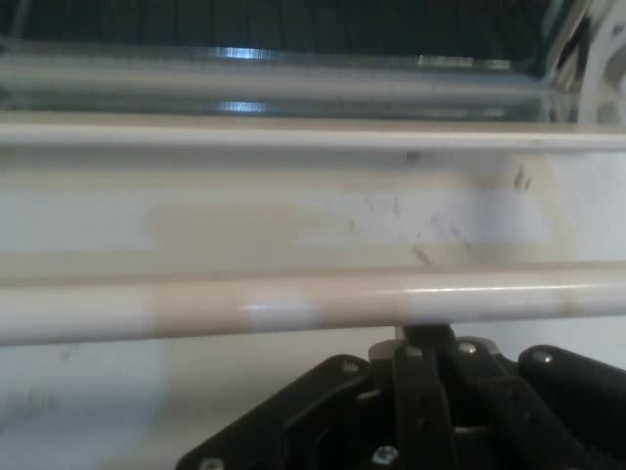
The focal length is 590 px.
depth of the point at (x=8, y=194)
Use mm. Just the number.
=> 362
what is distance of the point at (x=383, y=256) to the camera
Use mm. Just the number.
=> 376
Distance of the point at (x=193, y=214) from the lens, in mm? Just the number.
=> 373
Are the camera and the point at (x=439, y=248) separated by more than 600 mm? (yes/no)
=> No.
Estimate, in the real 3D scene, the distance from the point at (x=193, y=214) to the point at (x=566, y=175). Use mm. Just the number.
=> 275
